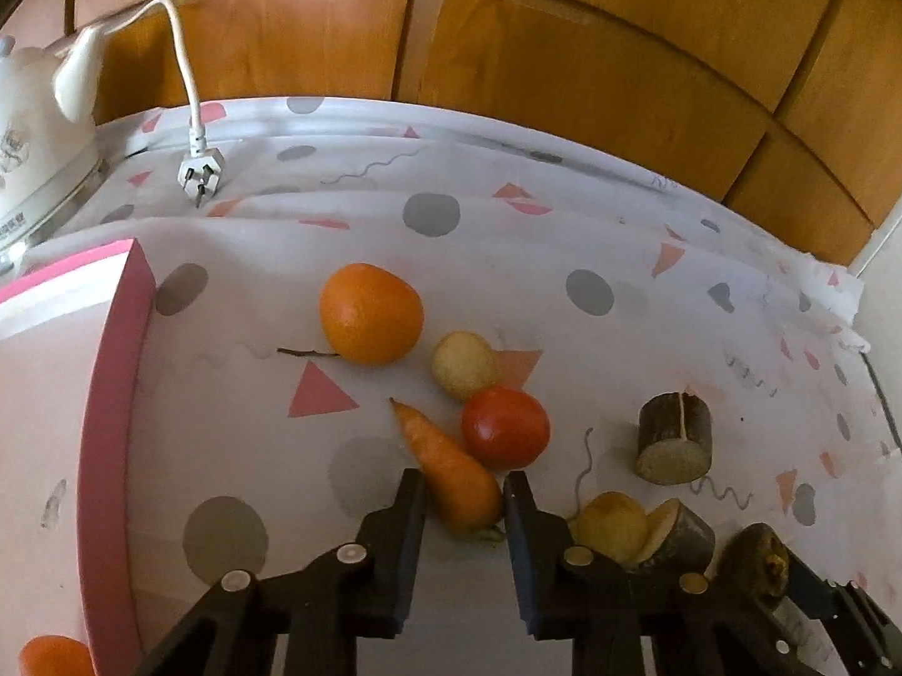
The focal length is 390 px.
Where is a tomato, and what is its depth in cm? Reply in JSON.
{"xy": [505, 428], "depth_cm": 12.5}
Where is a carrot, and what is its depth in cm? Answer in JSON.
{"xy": [466, 495], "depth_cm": 11.3}
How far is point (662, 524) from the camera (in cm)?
11.3
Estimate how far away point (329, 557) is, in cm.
7.5
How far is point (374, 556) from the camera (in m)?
0.077
